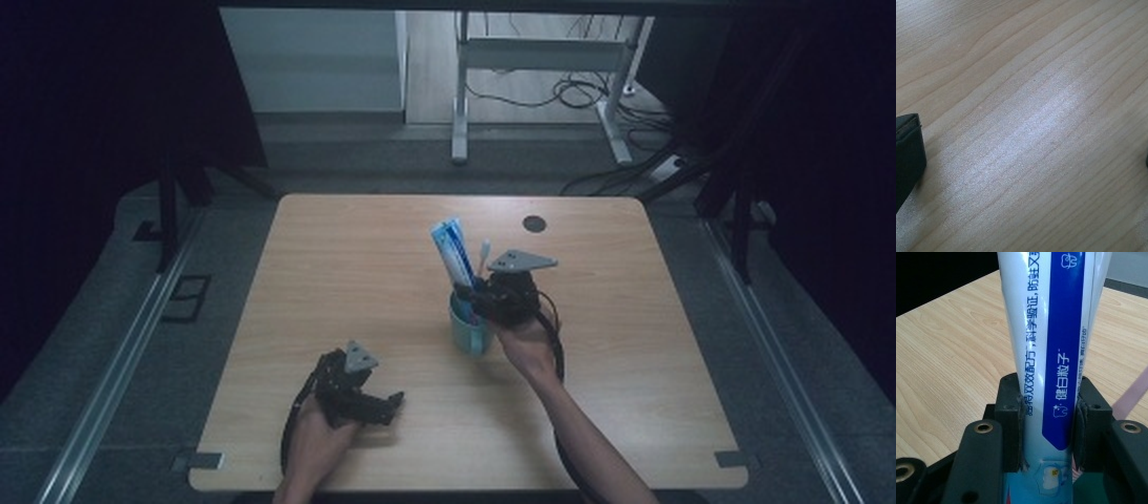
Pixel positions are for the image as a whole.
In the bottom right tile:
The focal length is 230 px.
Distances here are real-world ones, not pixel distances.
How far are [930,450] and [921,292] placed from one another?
1.726 ft

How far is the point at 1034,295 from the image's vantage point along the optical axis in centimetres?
7.1

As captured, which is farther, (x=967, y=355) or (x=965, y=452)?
(x=967, y=355)

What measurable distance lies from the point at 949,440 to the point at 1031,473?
16.3 cm

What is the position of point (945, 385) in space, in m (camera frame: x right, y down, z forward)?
(-0.093, 0.010, 0.279)

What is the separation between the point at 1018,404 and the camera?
7.8 cm

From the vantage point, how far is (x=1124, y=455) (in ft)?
0.198

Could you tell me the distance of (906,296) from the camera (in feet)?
1.932

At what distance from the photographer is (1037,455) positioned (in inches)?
3.27

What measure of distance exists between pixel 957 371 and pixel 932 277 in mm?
448

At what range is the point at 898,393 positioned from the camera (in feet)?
0.916

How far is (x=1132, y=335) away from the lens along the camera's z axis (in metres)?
0.309

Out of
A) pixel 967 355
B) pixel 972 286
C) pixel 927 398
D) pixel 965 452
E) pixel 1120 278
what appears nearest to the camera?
pixel 965 452

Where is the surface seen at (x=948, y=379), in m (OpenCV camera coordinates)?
(-0.093, 0.002, 0.286)

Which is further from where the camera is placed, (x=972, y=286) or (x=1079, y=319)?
(x=972, y=286)

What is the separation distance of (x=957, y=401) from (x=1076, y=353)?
0.688ft

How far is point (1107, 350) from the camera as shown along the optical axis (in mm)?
293
